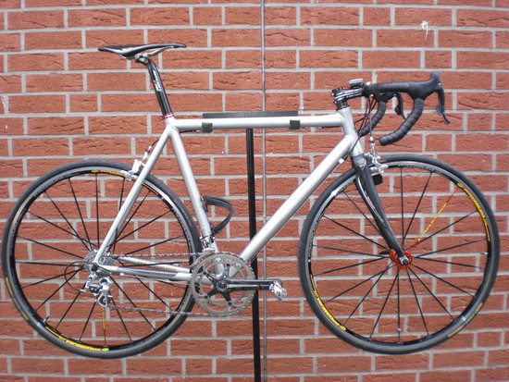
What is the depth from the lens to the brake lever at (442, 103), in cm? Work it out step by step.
Opposite edges: (441, 88), (447, 123)
Physical size parallel to the image plane: about 10.0 cm
Size in the image = sqrt((447 - 441)^2 + (123 - 88)^2) = 36 px
Focal length: about 560 px
Depth = focal length * physical size / size in the image = 560 * 10.0 / 36 = 155.6 cm
